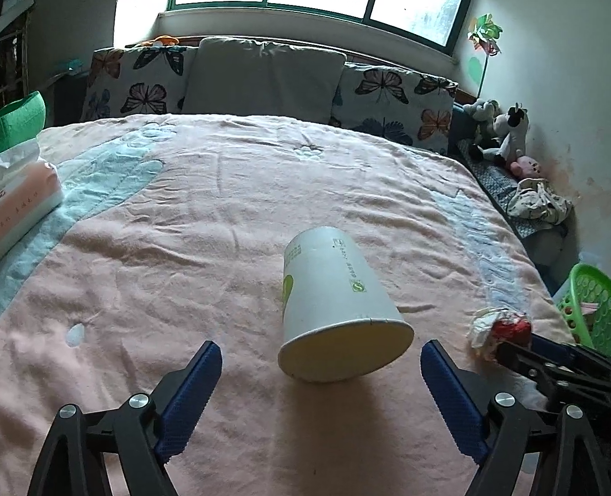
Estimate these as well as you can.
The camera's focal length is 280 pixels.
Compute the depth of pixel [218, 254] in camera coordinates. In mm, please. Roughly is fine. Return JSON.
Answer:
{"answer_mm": 220}
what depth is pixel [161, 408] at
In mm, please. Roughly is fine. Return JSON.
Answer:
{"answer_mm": 67}
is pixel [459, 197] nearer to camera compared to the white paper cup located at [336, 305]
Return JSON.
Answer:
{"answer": false}
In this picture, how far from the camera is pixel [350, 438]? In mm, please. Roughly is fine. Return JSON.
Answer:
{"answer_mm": 134}
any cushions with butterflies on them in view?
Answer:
Yes, there are butterfly-print cushions at the back.
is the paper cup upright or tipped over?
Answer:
It's tipped, with its open rim angled down toward the camera.
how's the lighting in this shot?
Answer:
Dim indoors, backlit by a bright window.
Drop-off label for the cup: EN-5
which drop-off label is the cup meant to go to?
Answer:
The cup goes to EN-5.
